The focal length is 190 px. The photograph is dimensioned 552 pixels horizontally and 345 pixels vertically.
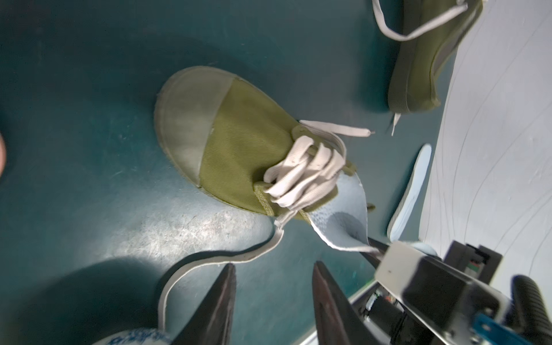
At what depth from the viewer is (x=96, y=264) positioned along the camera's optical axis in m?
0.15

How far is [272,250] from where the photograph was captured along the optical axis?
0.26 metres

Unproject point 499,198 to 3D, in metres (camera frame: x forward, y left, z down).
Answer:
(0.476, -0.559, 0.073)

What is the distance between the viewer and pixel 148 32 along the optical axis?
0.460 ft

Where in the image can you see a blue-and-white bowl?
(140, 339)

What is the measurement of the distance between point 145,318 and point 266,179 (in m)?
0.17

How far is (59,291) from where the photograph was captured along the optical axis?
5.63 inches

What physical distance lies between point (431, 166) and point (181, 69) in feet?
2.25

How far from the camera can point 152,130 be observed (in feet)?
0.51

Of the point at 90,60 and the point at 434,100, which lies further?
the point at 434,100

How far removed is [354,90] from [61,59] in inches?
11.83

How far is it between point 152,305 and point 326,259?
0.842 feet

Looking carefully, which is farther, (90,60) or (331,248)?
(331,248)

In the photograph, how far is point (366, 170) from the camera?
0.35 metres

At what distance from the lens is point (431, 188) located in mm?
581

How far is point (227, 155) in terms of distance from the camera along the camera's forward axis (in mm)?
146

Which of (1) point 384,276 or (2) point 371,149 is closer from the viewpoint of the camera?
(1) point 384,276

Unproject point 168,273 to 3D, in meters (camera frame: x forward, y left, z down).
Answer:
(0.186, 0.100, 0.096)
